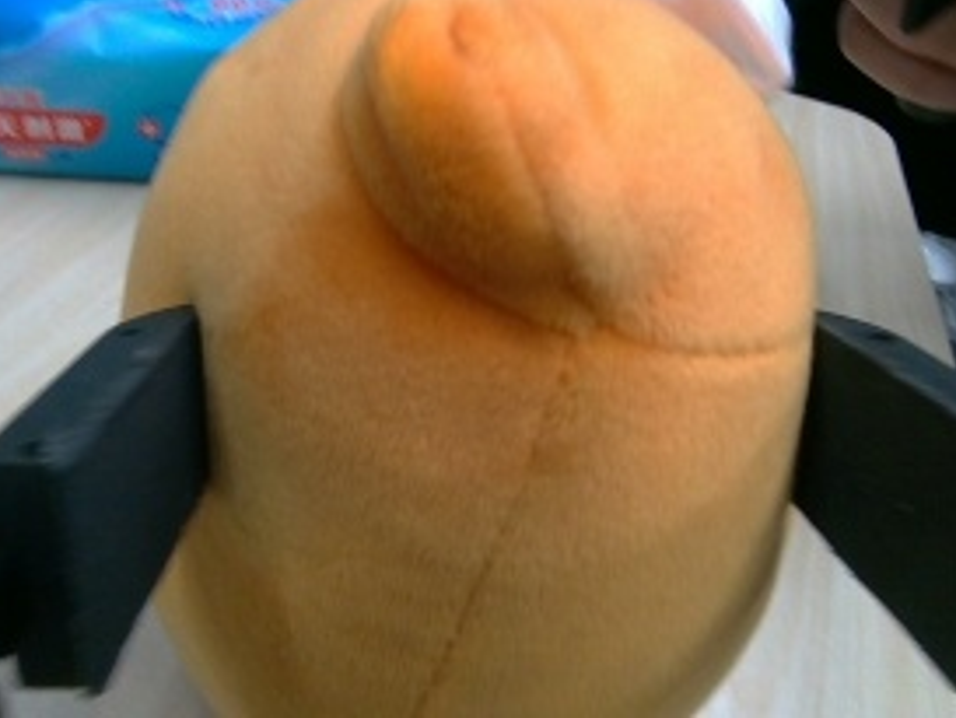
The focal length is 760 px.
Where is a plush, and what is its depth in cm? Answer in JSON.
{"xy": [470, 232], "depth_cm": 7.1}
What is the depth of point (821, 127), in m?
0.40
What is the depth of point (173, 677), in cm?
15.0
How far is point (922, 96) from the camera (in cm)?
20.1
